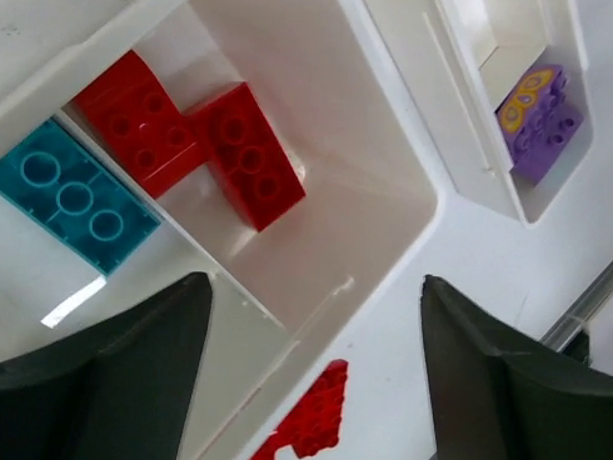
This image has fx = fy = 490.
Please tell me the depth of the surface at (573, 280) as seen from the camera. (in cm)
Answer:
~54.2 centimetres
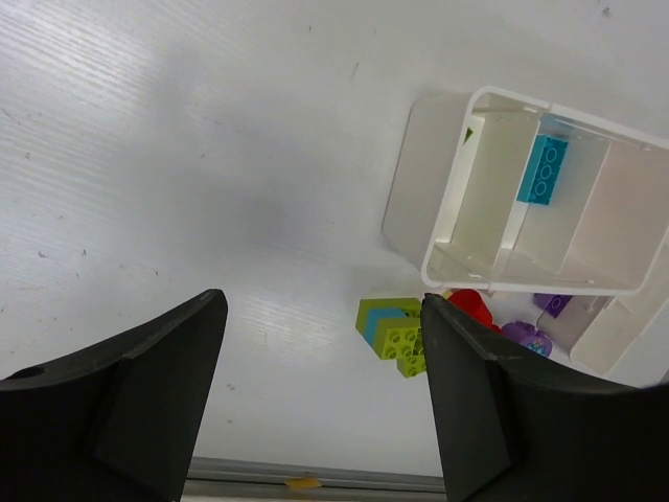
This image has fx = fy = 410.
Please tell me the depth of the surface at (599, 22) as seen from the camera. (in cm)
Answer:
~38.5 centimetres
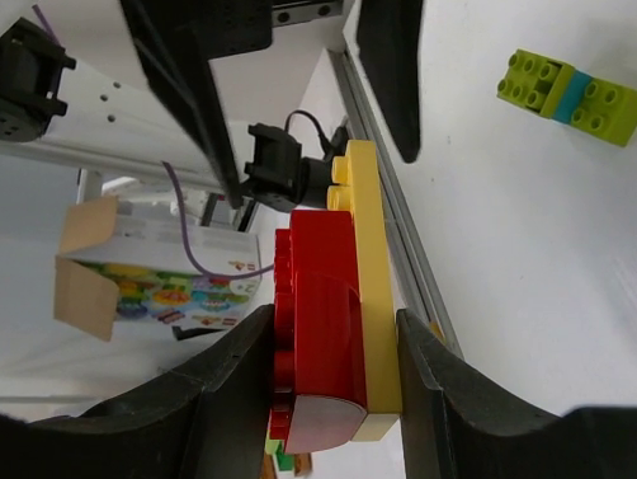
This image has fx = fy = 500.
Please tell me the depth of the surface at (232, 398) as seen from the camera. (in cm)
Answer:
~9.0 centimetres
